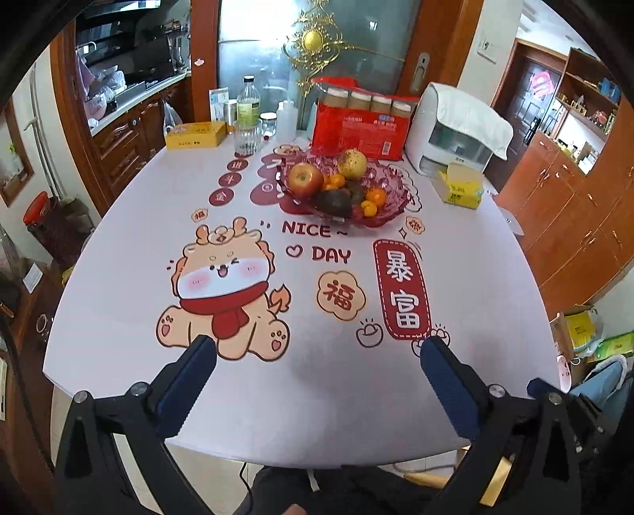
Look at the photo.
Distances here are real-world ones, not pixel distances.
- How far from the point at 269,268 is the point at 226,190? Roughly is fine.
- ~0.24 m
- How far from the point at 184,397 is the point at 462,281? Roughly is fine.
- ~0.52 m
- How far from the point at 510,248 is the point at 176,200? Roughly is fine.
- ~0.90 m
- How far away does the point at 462,281 sit from the point where this was shot? Roughly is fine.
- ~0.45 m
